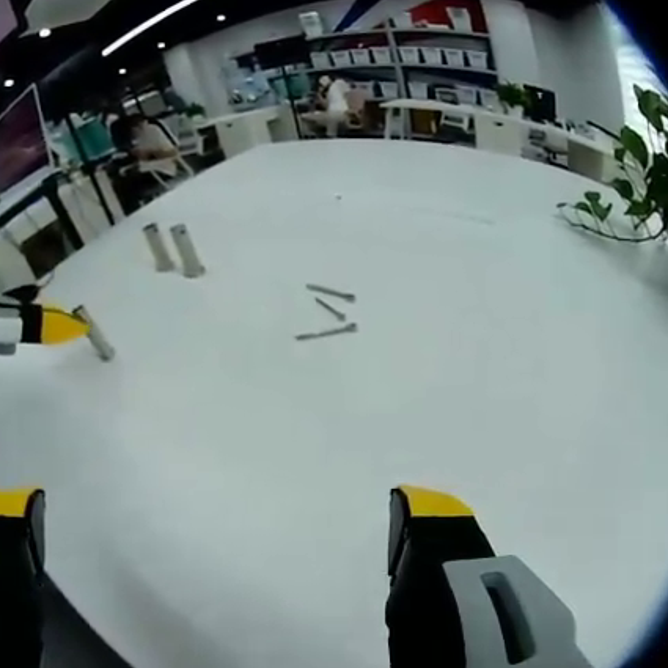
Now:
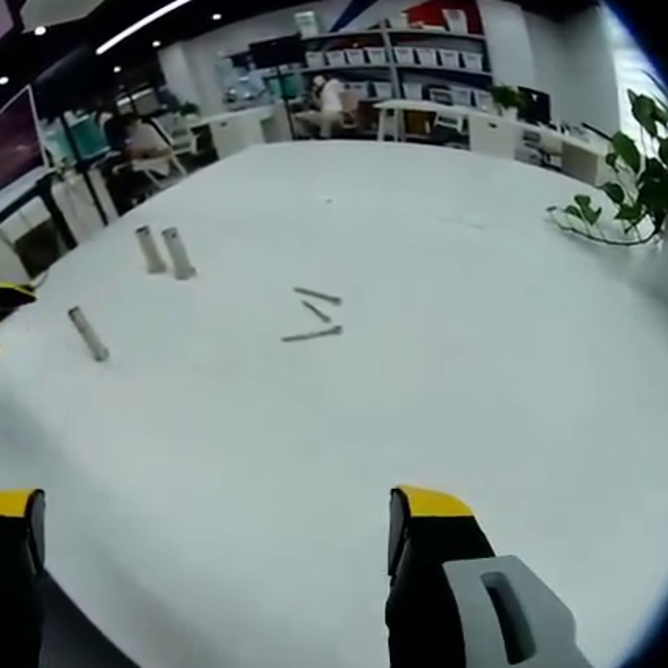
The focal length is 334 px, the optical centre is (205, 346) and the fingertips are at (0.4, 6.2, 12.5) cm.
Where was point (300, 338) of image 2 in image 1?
[313, 336]
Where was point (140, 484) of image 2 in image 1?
[145, 484]
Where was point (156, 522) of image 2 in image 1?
[160, 523]
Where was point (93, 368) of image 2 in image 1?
[99, 367]
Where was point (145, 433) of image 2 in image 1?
[151, 432]
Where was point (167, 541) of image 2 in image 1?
[171, 542]
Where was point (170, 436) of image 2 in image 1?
[177, 435]
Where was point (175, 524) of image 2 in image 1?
[180, 524]
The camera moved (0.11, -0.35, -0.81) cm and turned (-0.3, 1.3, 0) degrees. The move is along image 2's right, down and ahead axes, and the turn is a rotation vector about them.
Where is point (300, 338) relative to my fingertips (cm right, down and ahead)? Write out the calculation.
Match in image 1: (313, 336)
Lens distortion: small
Without the rotation = (313, 336) rotated by (0.3, -1.3, 0) degrees = (305, 334)
Shift in x = 305 - 300 = 5 px, too small to triangulate
Estimated depth ≈ 27.9 cm
Right of the camera ≈ 8.2 cm
Down from the camera ≈ -0.7 cm
Offset = (right, down, depth) - fingertips = (8.2, -0.7, 27.9) - (0.4, 6.2, 12.5) = (7.8, -6.9, 15.4) cm
If I closed now, would that point be between the fingertips? no
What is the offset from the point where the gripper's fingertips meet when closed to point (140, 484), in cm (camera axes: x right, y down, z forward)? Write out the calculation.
Match in image 1: (145, 484)
Lens distortion: small
Without the rotation = (145, 484) rotated by (0.3, -1.3, 0) degrees = (137, 483)
Shift in x = 137 - 140 = -3 px, too small to triangulate
Estimated depth ≈ 21.7 cm
Right of the camera ≈ -4.6 cm
Down from the camera ≈ 9.7 cm
Offset = (right, down, depth) - fingertips = (-4.6, 9.7, 21.7) - (0.4, 6.2, 12.5) = (-5.0, 3.5, 9.2) cm
If I closed now, would that point be between the fingertips? no
